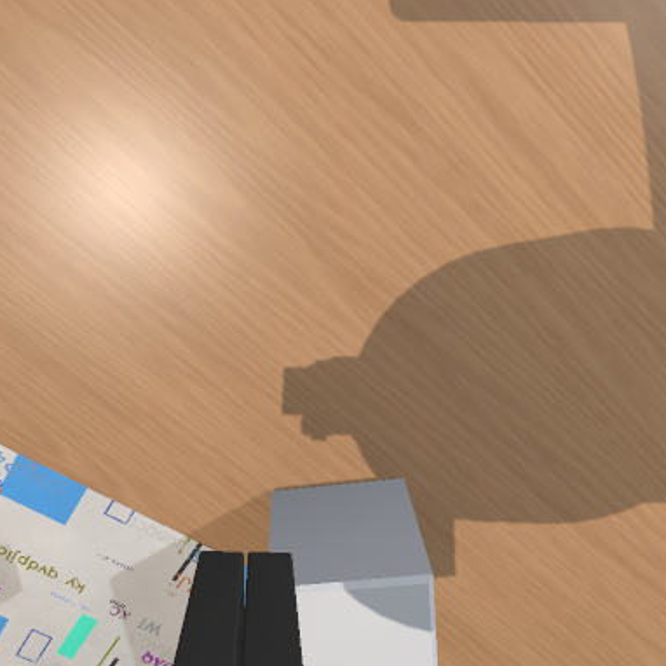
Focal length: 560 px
### Tell me which of the spot at pixel [232, 441] and the block at [360, 588] sits nearer to the lens. Reply in plain English.
The block at [360, 588] is nearer.

### Tell me which of the spot at pixel [67, 588] and the spot at pixel [44, 267] sits nearer to the lens. Reply in plain English.
The spot at pixel [44, 267] is nearer.

### Tell me which of the spot at pixel [494, 426] and the spot at pixel [539, 142] sits nearer to the lens. Reply in plain English.
The spot at pixel [539, 142] is nearer.

### Find the distance between the spot at pixel [353, 473] and the camera. Reply in plain English.
I'd say 0.191 m.

### Based on this photo, what's the distance between the spot at pixel [353, 473] and the block at [360, 588]? Reply in plain English.
Approximately 0.045 m.

### Tell me the distance from the viewpoint to the spot at pixel [142, 605]. Reply in plain English.
Roughly 0.207 m from the viewpoint.

